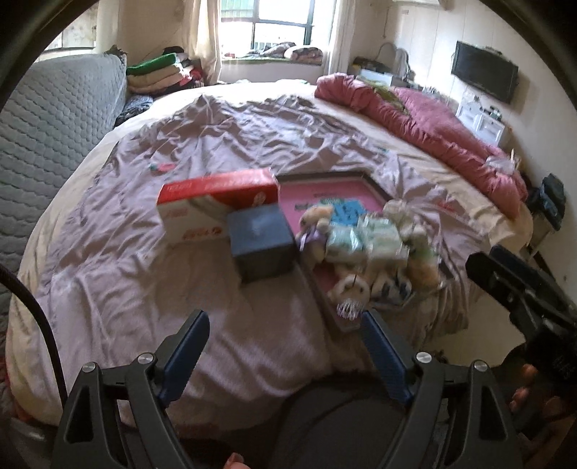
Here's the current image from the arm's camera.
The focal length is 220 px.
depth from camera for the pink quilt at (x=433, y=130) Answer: 66.0 centimetres
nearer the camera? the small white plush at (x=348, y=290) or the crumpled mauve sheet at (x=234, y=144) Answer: the small white plush
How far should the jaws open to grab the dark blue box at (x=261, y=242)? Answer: 7.5 centimetres
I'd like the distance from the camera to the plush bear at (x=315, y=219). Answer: 29.4 centimetres
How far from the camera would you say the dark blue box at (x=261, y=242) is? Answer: 25.8 centimetres
